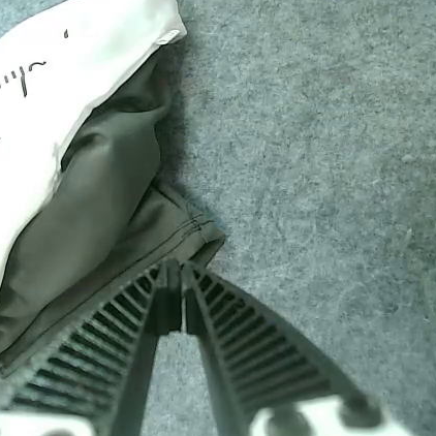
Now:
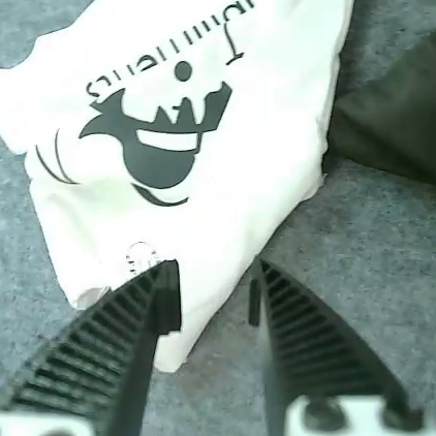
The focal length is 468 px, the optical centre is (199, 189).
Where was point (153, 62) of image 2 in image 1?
hidden
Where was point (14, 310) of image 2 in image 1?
out of view
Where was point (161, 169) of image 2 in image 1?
hidden
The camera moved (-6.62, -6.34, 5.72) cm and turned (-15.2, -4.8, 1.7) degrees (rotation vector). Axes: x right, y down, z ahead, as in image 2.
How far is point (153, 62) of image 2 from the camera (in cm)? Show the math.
Same point in image 1: hidden, so can't triangulate
Depth by eye ≈ 23.8 cm
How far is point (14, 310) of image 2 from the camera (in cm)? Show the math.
Same point in image 1: out of view, so can't triangulate
Depth by eye ≈ 29.5 cm
